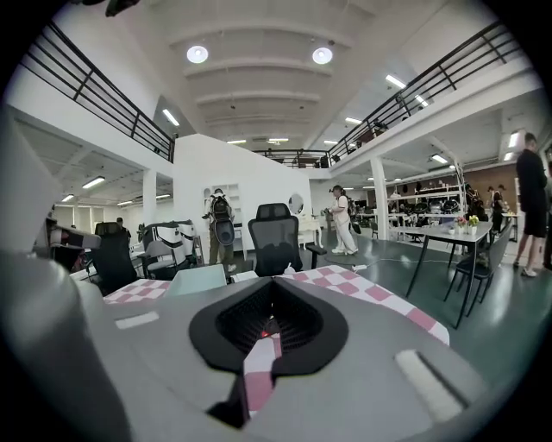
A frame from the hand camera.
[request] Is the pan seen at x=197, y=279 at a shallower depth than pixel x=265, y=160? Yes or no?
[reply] Yes.
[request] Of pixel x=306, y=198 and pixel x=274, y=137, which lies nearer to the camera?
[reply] Pixel x=306, y=198.
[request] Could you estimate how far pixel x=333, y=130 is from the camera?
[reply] 5.83 m.
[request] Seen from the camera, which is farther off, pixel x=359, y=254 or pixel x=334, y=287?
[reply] Pixel x=359, y=254.
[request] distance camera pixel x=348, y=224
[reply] 2.71 m.
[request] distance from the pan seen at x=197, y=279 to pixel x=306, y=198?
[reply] 3.61 m.
